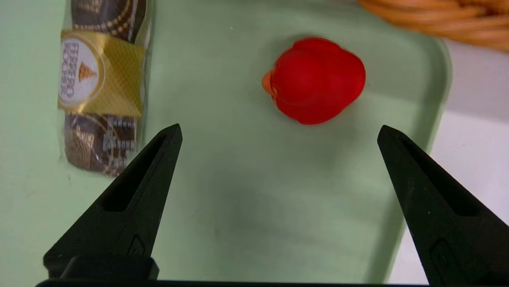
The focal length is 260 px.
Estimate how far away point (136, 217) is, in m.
0.074
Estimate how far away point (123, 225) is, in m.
0.068
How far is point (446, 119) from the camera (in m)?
0.153
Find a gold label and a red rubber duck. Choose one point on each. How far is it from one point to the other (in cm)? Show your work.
Gold label: pixel (101, 88), depth ≈ 13.7 cm
Red rubber duck: pixel (316, 79), depth ≈ 12.4 cm
Offset in the image plane ≈ 11.2 cm
Depth offset = 13.7 - 12.4 = 1.3 cm
Straight-line distance = √(offset in the image plane² + depth offset²) = √(11.2² + 1.3²) = 11.3 cm
